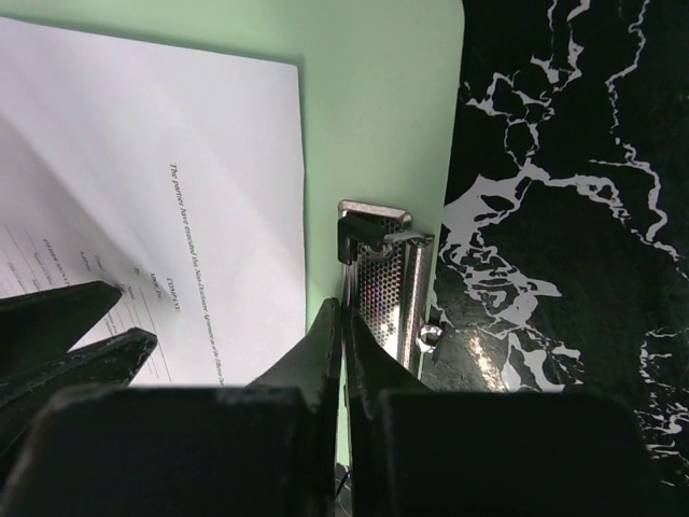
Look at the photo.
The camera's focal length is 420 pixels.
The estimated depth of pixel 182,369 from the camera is 8.9 inches.
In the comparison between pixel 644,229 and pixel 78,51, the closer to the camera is pixel 644,229.
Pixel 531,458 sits 1.2 inches from the camera.
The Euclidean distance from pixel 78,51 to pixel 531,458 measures 6.2 inches.
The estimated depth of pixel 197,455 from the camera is 1.3 inches.
